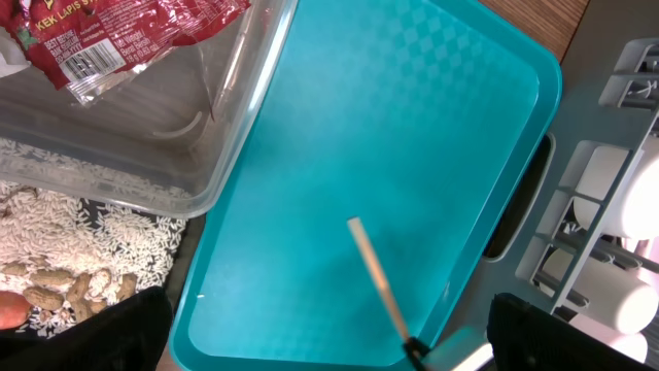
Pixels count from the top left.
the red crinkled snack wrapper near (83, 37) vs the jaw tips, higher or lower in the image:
Higher
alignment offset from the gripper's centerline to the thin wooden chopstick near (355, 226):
Right: 3 centimetres, then down: 11 centimetres
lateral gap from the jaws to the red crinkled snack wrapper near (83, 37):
Left: 15 centimetres
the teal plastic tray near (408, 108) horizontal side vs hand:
Right
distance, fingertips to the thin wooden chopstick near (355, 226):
24 centimetres
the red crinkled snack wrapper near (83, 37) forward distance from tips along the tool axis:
14 centimetres
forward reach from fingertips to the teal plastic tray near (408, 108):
24 centimetres
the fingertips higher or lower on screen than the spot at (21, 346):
Higher
